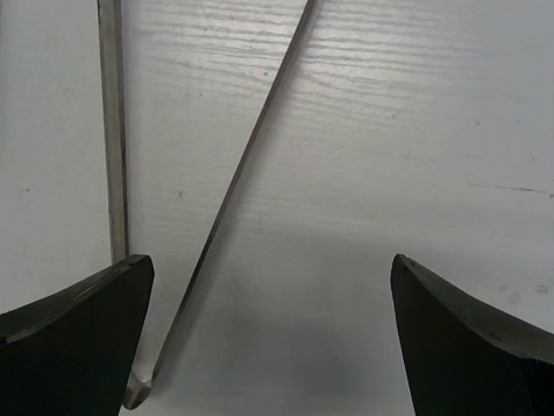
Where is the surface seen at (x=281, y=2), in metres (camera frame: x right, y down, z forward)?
(0.002, -0.096, 0.214)

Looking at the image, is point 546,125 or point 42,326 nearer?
point 42,326

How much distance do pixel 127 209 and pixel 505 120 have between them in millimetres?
190

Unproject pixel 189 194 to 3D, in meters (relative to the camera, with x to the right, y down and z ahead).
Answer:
(-0.043, -0.007, 0.228)

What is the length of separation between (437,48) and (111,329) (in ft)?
0.61

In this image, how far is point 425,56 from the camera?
0.21 m

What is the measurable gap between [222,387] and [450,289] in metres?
0.17

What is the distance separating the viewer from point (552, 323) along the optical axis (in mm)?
228

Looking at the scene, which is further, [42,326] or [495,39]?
[495,39]

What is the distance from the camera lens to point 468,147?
0.718 ft

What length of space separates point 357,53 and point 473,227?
102 mm

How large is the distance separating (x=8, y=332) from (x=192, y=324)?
0.16 metres

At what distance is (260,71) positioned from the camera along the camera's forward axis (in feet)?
0.72

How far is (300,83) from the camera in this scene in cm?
21.9

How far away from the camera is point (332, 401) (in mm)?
239

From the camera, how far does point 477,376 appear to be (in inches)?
3.26

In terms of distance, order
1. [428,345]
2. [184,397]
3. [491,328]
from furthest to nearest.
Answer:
[184,397] > [428,345] > [491,328]

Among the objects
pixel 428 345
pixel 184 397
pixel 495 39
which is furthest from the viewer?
pixel 184 397

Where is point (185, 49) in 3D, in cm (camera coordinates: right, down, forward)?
(-4.3, -7.5, 21.9)

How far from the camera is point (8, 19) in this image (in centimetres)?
22.0

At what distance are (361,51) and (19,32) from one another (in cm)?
16.3

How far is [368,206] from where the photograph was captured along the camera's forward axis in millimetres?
225
